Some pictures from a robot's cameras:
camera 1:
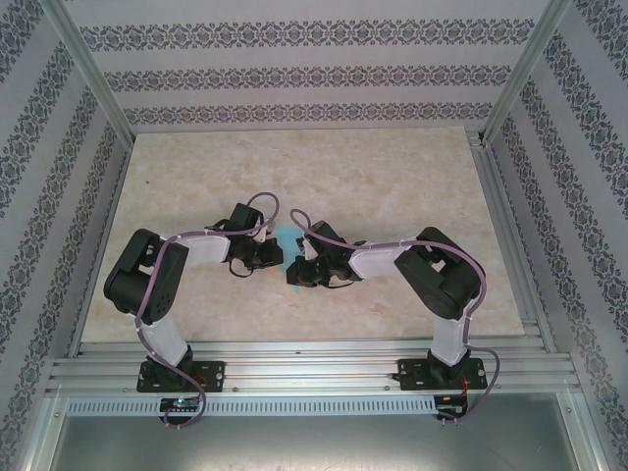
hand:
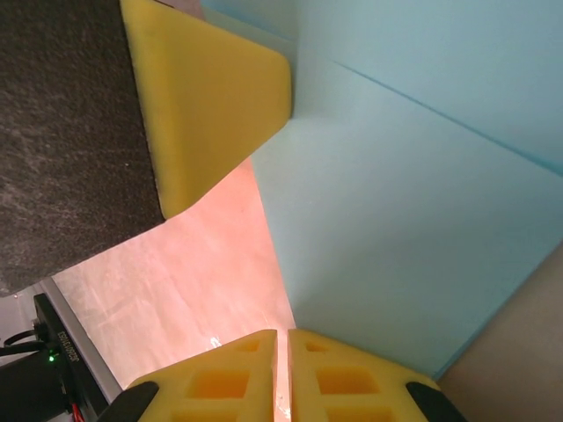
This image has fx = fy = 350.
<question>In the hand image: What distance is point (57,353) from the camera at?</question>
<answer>About 12.0 inches.</answer>
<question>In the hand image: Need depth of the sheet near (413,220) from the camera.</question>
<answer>About 2.7 inches.</answer>
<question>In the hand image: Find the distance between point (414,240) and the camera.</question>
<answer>About 2.7 inches.</answer>
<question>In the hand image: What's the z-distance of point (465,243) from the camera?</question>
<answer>About 2.4 inches.</answer>
